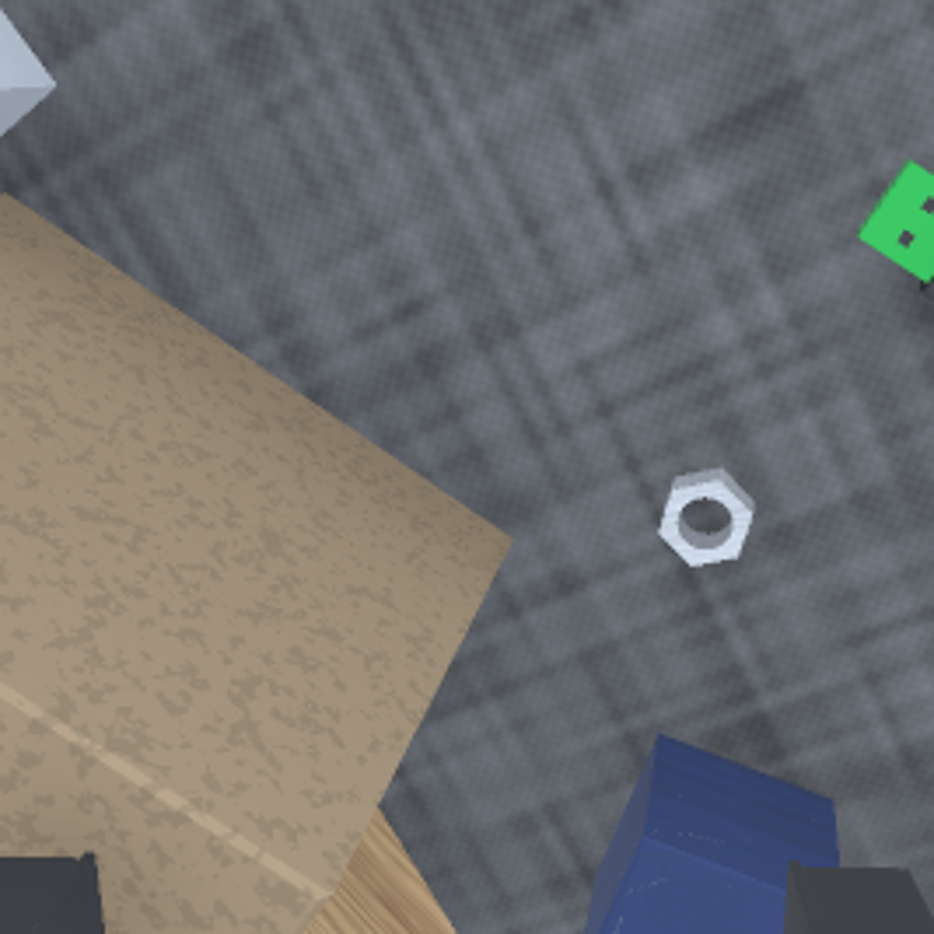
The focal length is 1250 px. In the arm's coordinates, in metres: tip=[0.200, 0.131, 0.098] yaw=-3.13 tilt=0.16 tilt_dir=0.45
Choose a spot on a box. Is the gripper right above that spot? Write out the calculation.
Box: pixel (5, 655)
Going straight down, the gripper lands at: (578, 560)
Offset right in the image ≈ -0.043 m
Offset up in the image ≈ 0.024 m (as if seen from straight overhead; perspective puts the point's pixel below the landing spot)
Image right, in the arm's axes = (cos(yaw), sin(yaw)) = (cos(-3.13), sin(-3.13)) = (-1.000, -0.012)
Image up, in the arm's axes = (-sin(yaw), cos(yaw)) = (0.012, -1.000)
Move = offset right · image right + offset up · image up = -0.043 · (-1.000, -0.012) + 0.024 · (0.012, -1.000) = (0.043, -0.023) m
Goal = tip + move = (0.200, 0.131) + (0.043, -0.023) = (0.243, 0.108) m
Distance to move = √(0.043² + (-0.023)²) = 0.049 m
Lined up (within 0.02 m)? 0.049 ≥ 0.02, so no
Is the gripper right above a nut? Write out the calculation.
Nut: pixel (704, 543)
Going straight down, the gripper lands at: (578, 560)
Offset right in the image ≈ 0.021 m
Offset up in the image ≈ 0.007 m
Image right, in the arm's axes = (cos(yaw), sin(yaw)) = (cos(-3.13), sin(-3.13)) = (-1.000, -0.012)
Image up, in the arm's axes = (-sin(yaw), cos(yaw)) = (0.012, -1.000)
Move = offset right · image right + offset up · image up = 0.021 · (-1.000, -0.012) + 0.007 · (0.012, -1.000) = (-0.021, -0.007) m
Goal = tip + move = (0.200, 0.131) + (-0.021, -0.007) = (0.179, 0.124) m
Distance to move = √((-0.021)² + (-0.007)²) = 0.022 m
Lined up (within 0.02 m)? 0.022 ≥ 0.02, so no
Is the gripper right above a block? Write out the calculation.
Block: pixel (701, 897)
Going straight down, the gripper lands at: (578, 560)
Offset right in the image ≈ 0.025 m
Offset up in the image ≈ -0.040 m
Image right, in the arm's axes = (cos(yaw), sin(yaw)) = (cos(-3.13), sin(-3.13)) = (-1.000, -0.012)
Image up, in the arm's axes = (-sin(yaw), cos(yaw)) = (0.012, -1.000)
Move = offset right · image right + offset up · image up = 0.025 · (-1.000, -0.012) + (-0.040) · (0.012, -1.000) = (-0.025, 0.040) m
Goal = tip + move = (0.200, 0.131) + (-0.025, 0.040) = (0.175, 0.171) m
Distance to move = √((-0.025)² + 0.040²) = 0.047 m
Lined up (within 0.02 m)? 0.047 ≥ 0.02, so no
